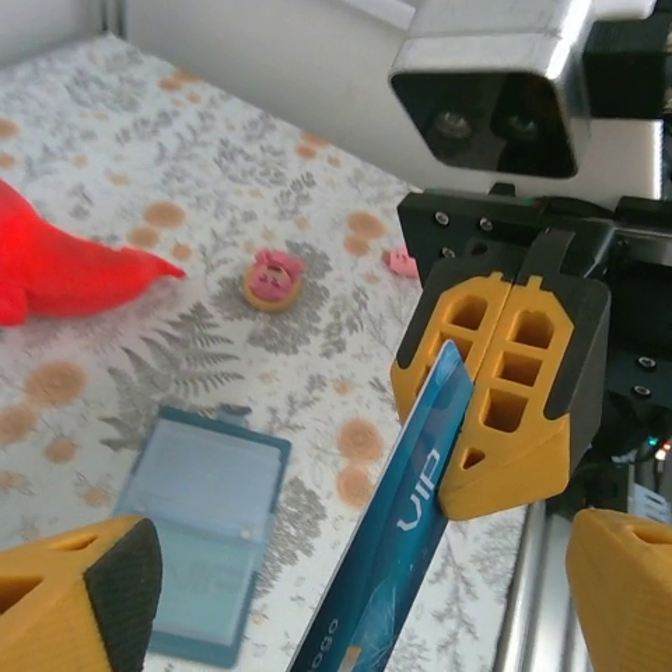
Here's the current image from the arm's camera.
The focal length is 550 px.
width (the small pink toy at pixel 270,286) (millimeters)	48
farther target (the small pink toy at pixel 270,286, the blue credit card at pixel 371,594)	small pink toy
